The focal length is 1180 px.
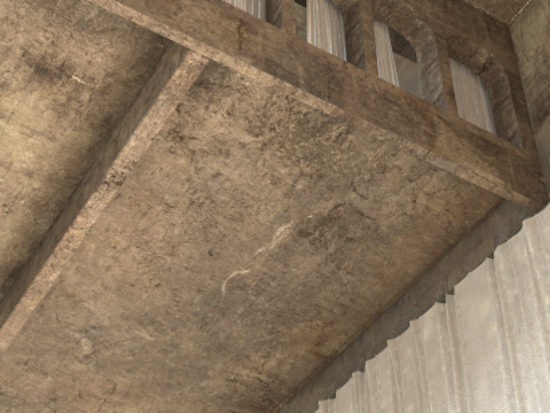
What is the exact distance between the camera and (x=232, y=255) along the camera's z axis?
39.8ft

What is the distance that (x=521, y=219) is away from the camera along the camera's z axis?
37.1 ft

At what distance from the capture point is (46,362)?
1331 centimetres

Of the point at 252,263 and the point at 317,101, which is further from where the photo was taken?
the point at 252,263

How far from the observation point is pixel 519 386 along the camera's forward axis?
9.99 m

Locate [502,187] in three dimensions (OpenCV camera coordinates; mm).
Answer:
(1977, -150, 10764)

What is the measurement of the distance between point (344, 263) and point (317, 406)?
190 centimetres

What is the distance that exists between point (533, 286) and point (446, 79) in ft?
7.27

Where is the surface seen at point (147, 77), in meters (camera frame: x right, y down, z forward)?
(-1.13, -1.14, 10.56)

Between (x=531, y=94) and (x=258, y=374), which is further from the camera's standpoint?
(x=258, y=374)

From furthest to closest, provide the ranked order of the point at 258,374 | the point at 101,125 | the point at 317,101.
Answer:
the point at 258,374 > the point at 101,125 > the point at 317,101

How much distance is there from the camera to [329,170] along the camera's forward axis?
1137 cm

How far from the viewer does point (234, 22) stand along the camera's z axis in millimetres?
10082

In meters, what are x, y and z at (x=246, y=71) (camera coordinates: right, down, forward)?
(-0.24, -1.09, 9.83)

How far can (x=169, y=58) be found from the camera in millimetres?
10172

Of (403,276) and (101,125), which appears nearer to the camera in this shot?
(101,125)

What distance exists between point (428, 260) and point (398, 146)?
84.8 inches

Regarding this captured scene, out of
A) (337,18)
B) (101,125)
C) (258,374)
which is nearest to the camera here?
(101,125)

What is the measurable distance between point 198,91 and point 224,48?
1018 millimetres

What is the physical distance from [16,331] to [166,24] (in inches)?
165

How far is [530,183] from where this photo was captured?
1106cm

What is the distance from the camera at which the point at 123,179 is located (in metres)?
10.7

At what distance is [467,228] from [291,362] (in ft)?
8.81
